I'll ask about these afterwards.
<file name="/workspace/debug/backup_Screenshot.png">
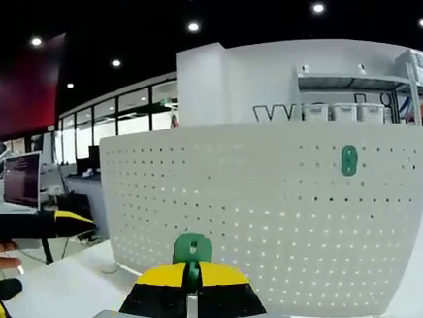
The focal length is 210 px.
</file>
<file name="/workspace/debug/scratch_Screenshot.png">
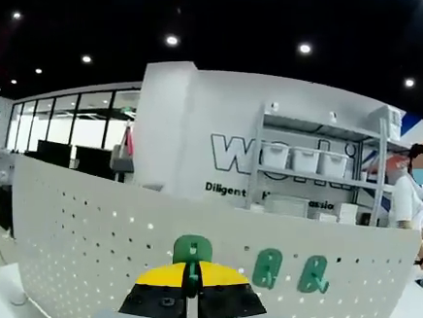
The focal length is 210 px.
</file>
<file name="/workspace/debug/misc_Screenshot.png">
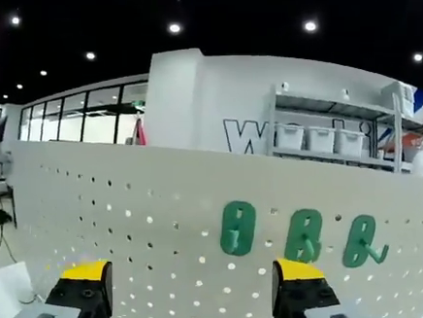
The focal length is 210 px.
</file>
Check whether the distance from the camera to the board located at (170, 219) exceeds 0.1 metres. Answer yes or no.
yes
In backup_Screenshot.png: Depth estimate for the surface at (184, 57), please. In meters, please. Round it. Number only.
2.8
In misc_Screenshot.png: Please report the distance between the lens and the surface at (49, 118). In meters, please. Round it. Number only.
4.3
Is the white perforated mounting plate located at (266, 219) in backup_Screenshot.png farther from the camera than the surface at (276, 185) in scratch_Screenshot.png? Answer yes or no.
no
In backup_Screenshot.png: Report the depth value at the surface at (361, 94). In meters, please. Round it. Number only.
2.1
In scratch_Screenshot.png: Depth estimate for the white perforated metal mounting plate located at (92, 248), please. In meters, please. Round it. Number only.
0.2
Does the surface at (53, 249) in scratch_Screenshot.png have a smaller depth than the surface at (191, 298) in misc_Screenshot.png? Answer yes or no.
no
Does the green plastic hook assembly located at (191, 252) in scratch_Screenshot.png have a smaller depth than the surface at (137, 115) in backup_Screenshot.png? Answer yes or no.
yes
